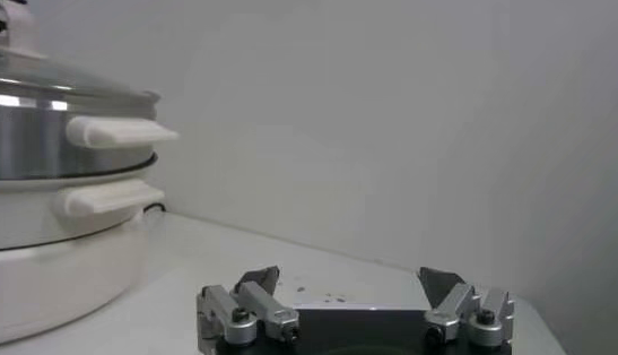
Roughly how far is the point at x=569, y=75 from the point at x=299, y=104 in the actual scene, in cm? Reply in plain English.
Best guess: 40 centimetres.
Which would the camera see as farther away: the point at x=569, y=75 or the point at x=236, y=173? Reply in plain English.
The point at x=236, y=173 is further away.
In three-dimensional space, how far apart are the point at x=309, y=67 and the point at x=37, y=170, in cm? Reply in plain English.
Straight line: 41 centimetres.
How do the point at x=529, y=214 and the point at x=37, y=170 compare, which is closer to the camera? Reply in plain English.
Looks like the point at x=37, y=170.
